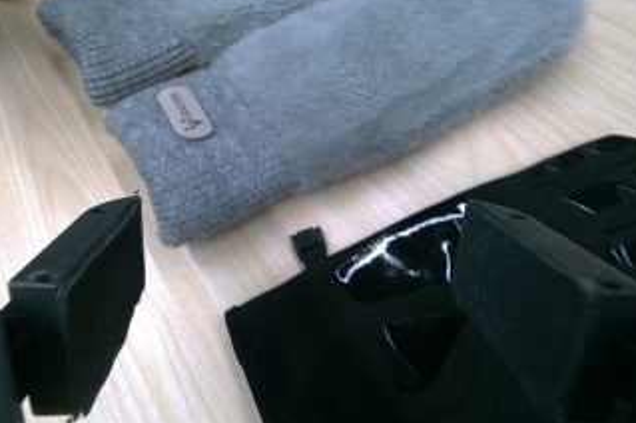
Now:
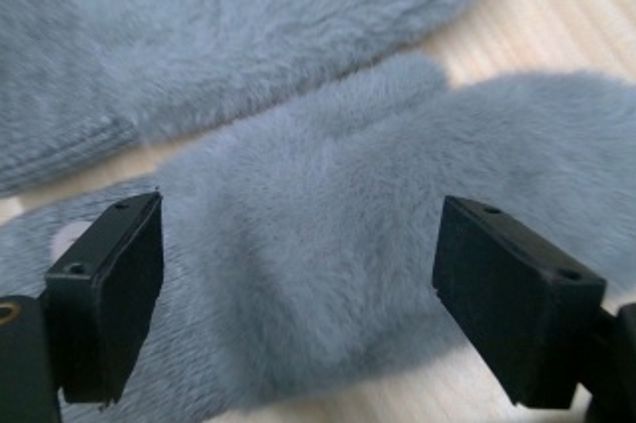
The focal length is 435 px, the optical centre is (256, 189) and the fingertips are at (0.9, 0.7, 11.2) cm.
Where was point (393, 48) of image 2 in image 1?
out of view
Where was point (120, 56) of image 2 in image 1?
[179, 5]
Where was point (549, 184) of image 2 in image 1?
[470, 12]
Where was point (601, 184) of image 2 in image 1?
[502, 6]
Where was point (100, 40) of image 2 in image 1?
out of view
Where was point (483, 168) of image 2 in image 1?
[427, 10]
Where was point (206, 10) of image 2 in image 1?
out of view
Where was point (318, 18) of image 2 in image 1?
out of view
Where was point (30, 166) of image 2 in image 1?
[129, 74]
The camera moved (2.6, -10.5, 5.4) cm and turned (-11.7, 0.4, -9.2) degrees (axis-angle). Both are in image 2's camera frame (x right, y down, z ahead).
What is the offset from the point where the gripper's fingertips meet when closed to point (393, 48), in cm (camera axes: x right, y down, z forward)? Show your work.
In image 1: out of view, so can't triangulate
Estimated depth ≈ 16.8 cm
Right of the camera = (x - centre x) × depth / focal length = (393 - 256) × 16.8 / 435 = 5.3 cm
Down from the camera = (y - centre y) × depth / focal length = (48 - 189) × 16.8 / 435 = -5.4 cm
From the fingertips = (right, down, depth) - fingertips = (5.3, -5.4, 16.8) - (0.9, 0.7, 11.2) = (4.4, -6.1, 5.6) cm
If I closed now, would that point be between the fingertips? no
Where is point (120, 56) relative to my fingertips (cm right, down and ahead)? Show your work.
In image 1: (179, 5)
Lens distortion: small
Corrected for the turn = (179, 5) rotated by (11.7, -0.4, 9.2) degrees = (208, -123)
Disparity in y = -123 - 56 = -179 px
Pixels from centre = -123 - 189 = -312 px
Depth = (focal length × move down - pixels from centre × move ahead) / disparity = (435 × (-10.5) - (-312) × 5.4) / (-179) = (-4567.5 - (-1684.8)) / (-179) = -2882.7 / (-179) = 16.1 cm
Right of the camera = (x - centre x) × depth / focal length = (120 - 256) × 16.1 / 435 = -5.0 cm
Down from the camera = (y - centre y) × depth / focal length = (56 - 189) × 16.1 / 435 = -4.9 cm
From the fingertips = (right, down, depth) - fingertips = (-5.0, -4.9, 16.1) - (0.9, 0.7, 11.2) = (-5.9, -5.6, 4.9) cm
If I closed now, would that point be between the fingertips? no
